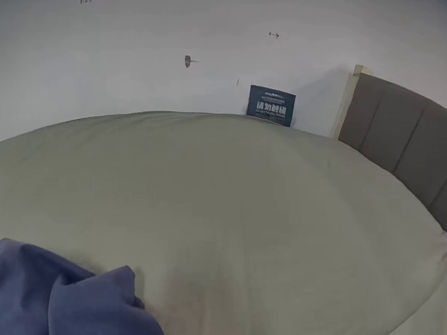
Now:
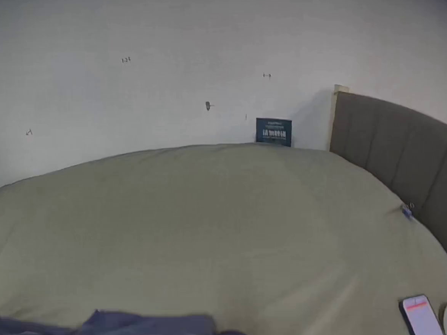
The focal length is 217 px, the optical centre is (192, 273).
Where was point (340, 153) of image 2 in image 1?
[354, 146]
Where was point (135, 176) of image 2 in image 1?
[62, 155]
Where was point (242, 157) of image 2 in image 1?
[233, 133]
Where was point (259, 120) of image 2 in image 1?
[253, 89]
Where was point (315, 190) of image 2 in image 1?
[356, 207]
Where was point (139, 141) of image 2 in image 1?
[88, 105]
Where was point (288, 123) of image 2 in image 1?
[291, 97]
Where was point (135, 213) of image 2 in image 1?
[31, 241]
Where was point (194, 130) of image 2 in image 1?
[164, 93]
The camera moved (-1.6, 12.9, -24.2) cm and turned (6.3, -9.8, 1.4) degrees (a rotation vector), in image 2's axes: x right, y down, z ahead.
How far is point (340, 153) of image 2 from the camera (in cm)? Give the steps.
Same point in image 1: (354, 146)
Lens distortion: too large to triangulate
Estimated depth: about 69.3 cm
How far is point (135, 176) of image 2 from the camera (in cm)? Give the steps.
Same point in image 1: (62, 155)
Lens distortion: too large to triangulate
Estimated depth: about 64.7 cm
